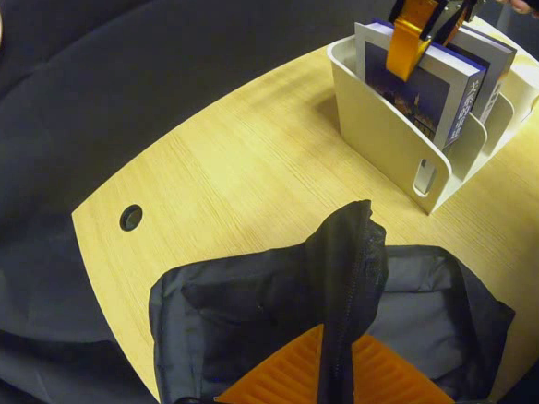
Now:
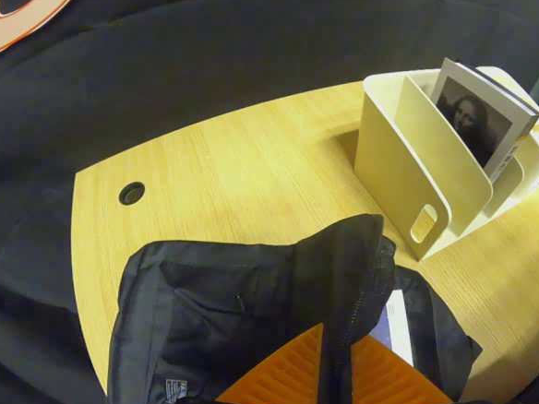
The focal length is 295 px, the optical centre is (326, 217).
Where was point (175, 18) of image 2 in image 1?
[115, 38]
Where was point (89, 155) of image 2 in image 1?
[78, 191]
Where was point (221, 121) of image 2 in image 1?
[195, 121]
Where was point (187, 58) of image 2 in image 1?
[141, 71]
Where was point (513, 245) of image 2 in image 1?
[519, 180]
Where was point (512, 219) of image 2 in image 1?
[512, 153]
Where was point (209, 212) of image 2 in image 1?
[212, 215]
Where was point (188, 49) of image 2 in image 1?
[138, 62]
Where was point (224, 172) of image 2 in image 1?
[214, 172]
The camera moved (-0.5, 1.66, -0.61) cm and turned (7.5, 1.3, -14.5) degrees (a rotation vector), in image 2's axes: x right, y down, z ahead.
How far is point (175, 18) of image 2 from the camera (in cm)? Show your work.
In image 1: (115, 38)
Lens distortion: too large to triangulate
Estimated depth ≈ 31.0 cm
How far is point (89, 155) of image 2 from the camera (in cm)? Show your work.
In image 1: (78, 191)
Lens distortion: too large to triangulate
Estimated depth ≈ 46.5 cm
